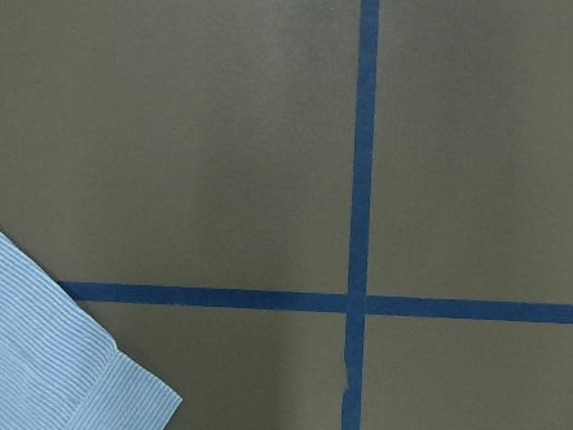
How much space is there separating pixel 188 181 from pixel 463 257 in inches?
5.98

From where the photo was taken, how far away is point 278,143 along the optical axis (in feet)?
1.062

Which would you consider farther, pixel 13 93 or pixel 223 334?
pixel 13 93

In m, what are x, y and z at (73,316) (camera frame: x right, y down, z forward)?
(-0.114, 0.055, 0.321)

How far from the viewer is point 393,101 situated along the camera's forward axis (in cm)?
32.1

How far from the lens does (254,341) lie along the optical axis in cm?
31.5

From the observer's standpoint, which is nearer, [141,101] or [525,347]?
[525,347]

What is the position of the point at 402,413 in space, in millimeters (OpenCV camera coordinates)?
(60, 103, 305)

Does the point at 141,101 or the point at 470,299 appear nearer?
the point at 470,299

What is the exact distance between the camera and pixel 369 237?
315 mm

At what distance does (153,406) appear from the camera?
0.314 meters

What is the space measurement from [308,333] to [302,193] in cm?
7.4

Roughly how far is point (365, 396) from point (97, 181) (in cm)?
18.4

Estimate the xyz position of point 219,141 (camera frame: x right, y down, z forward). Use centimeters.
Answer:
(-3.6, -3.9, 32.6)

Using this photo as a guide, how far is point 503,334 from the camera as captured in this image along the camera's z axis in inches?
12.00

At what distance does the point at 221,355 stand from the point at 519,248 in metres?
0.166

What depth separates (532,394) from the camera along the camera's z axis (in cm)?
30.1

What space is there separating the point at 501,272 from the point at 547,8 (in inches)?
5.60

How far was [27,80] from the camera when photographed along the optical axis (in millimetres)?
338

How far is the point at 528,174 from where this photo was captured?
31.2 cm

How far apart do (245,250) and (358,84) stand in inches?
4.24
